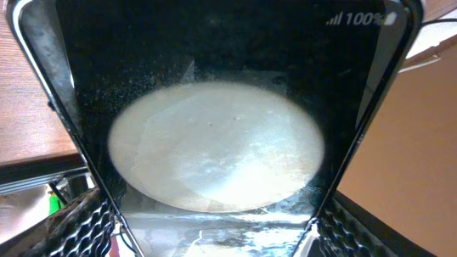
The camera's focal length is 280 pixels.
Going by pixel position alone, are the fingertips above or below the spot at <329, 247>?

The fingertips appear above the spot at <329, 247> in the photo.

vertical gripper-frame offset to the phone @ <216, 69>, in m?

The up/down offset of the phone @ <216, 69> from the tool axis, in the gripper frame, is 0.053 m up.

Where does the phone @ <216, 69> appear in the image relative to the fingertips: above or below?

In the image, the phone @ <216, 69> is above the fingertips.

